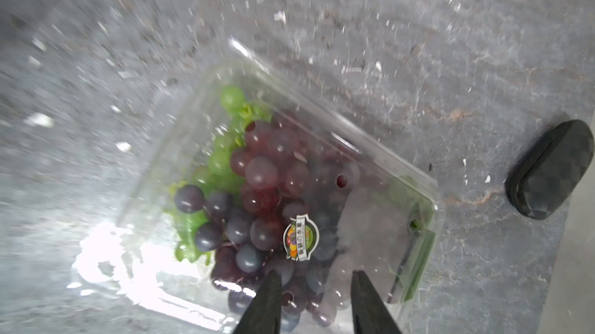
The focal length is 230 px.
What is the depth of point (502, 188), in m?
0.318
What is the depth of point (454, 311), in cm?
29.4
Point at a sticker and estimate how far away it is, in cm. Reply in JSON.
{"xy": [301, 233], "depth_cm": 14.1}
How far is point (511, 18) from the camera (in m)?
0.319
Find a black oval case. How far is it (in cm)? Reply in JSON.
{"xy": [543, 180], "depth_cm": 29.8}
